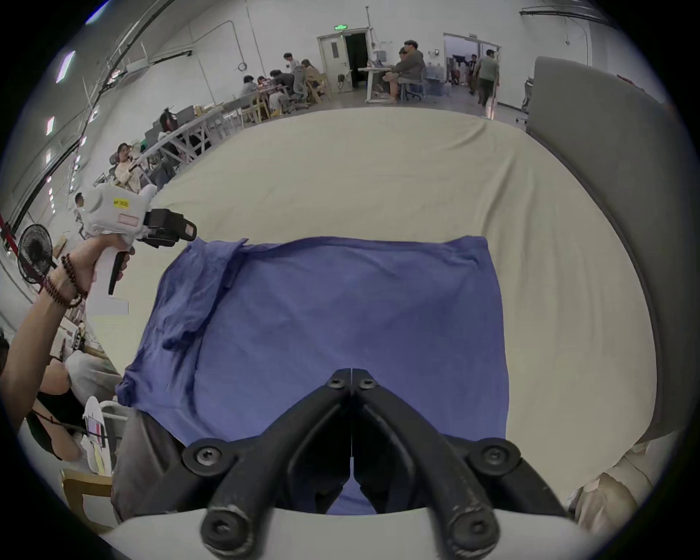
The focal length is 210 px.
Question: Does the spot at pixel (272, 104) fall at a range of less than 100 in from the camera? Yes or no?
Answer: no

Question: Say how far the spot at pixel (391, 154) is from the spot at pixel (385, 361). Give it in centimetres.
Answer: Roughly 49.8 cm in a straight line.

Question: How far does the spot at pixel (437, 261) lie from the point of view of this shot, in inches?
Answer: 10.4 in or so.

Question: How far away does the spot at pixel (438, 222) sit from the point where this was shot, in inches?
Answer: Estimated at 12.2 in.

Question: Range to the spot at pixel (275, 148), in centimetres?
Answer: About 63.3 cm from the camera.

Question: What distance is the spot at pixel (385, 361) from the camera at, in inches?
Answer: It's 8.1 in away.

